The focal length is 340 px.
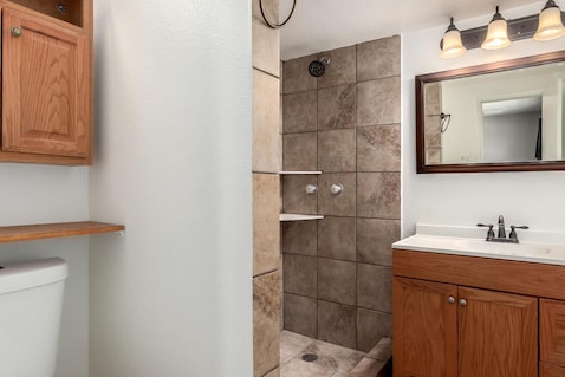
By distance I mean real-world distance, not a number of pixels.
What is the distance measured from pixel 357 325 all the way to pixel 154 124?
191 centimetres

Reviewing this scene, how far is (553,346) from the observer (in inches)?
56.0

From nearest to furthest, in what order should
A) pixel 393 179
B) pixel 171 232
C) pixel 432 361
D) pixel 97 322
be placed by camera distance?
pixel 171 232 < pixel 97 322 < pixel 432 361 < pixel 393 179

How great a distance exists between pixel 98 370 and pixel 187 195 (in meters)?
0.93

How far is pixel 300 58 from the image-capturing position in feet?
8.57

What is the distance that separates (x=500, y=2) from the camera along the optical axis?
1806 millimetres

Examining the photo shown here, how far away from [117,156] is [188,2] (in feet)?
2.04

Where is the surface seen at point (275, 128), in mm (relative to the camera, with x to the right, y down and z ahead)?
(-20, -191, 1087)

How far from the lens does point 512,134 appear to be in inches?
73.3

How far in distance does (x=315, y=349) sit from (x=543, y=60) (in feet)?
7.30

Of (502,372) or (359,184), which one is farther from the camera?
(359,184)

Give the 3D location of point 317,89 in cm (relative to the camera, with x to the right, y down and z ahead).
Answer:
(26, -73, 252)

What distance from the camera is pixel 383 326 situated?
2.25m

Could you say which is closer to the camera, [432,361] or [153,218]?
[153,218]

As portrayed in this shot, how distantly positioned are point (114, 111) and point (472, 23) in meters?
1.99

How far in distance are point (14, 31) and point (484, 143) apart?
219cm

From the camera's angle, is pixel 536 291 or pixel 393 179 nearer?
pixel 536 291

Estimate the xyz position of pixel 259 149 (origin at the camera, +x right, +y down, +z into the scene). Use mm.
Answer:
(-68, -116, 1022)

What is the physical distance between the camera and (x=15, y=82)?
1126 mm

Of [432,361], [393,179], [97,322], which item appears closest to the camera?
[97,322]

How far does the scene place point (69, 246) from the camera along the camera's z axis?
142 cm

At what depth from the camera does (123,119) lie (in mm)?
1292

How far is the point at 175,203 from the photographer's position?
3.65 ft
